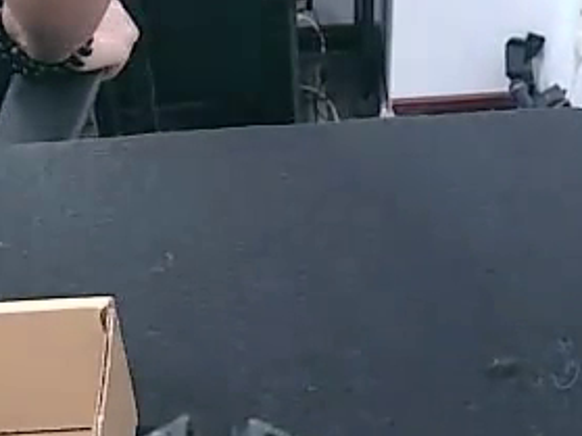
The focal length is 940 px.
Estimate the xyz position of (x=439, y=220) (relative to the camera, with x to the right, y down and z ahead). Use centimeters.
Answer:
(5.8, 0.1, 37.0)

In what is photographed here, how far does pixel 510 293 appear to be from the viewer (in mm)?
332

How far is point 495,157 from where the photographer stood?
403 mm

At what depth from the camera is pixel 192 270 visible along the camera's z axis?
355 mm

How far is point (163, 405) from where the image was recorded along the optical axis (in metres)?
0.300

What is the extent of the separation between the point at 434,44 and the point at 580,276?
116.3cm

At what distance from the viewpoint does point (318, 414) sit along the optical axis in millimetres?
292

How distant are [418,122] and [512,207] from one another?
0.253 feet

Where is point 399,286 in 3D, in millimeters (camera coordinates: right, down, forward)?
(39, 25, 340)

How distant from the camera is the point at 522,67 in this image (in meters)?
1.377

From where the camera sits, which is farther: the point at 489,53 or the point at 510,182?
the point at 489,53

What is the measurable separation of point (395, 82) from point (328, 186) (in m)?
1.154

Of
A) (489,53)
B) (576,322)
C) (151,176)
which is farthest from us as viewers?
(489,53)

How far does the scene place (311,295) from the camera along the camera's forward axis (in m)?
0.339

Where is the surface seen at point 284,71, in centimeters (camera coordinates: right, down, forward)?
(-0.9, -21.4, 140.7)

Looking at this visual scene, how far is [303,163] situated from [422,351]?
127mm

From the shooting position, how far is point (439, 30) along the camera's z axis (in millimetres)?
1448

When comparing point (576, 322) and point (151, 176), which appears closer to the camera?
point (576, 322)

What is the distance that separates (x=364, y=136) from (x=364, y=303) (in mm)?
114

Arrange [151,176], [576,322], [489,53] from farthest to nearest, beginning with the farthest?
[489,53] → [151,176] → [576,322]

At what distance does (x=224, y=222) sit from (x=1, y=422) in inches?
4.96

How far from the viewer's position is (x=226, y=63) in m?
1.365

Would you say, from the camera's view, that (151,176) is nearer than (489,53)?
Yes
